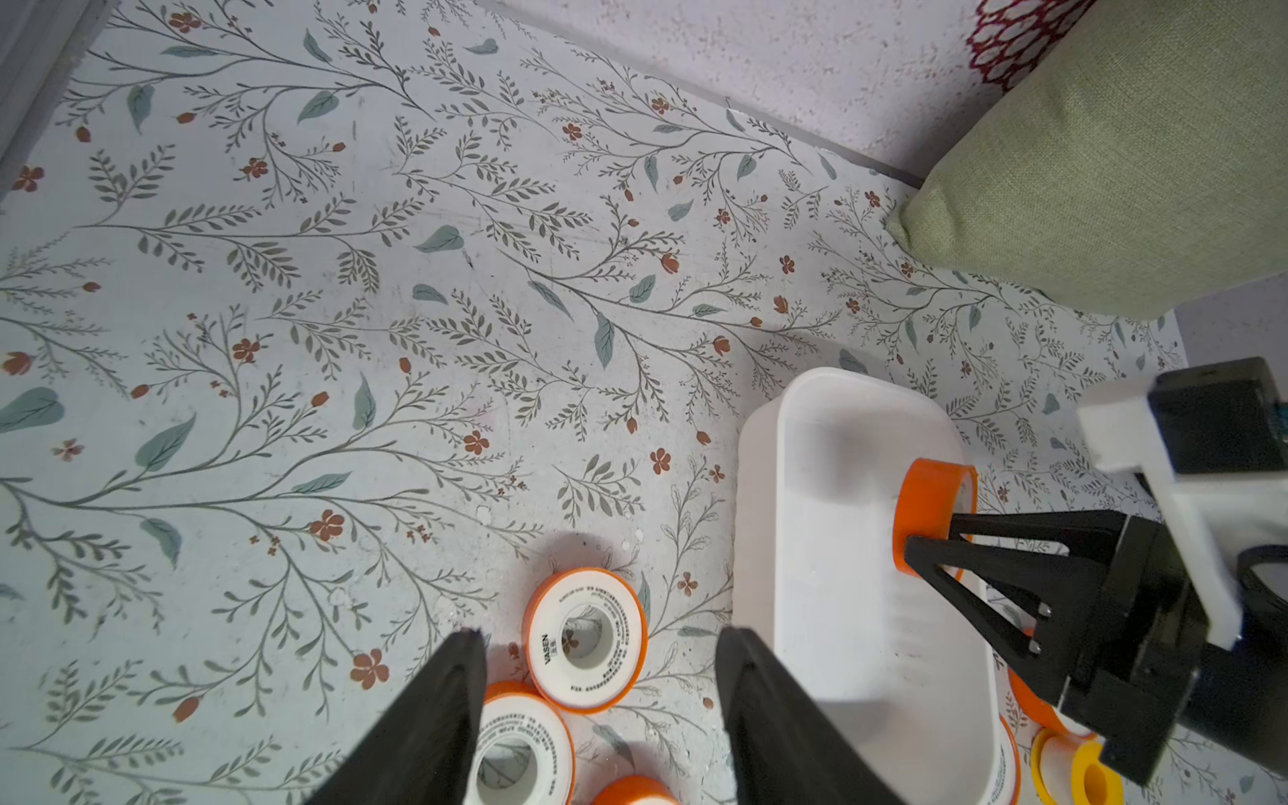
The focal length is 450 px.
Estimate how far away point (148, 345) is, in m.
0.24
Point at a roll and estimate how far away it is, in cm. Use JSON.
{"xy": [583, 618], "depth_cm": 26.7}
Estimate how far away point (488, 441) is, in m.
0.28
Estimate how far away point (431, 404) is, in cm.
27.8
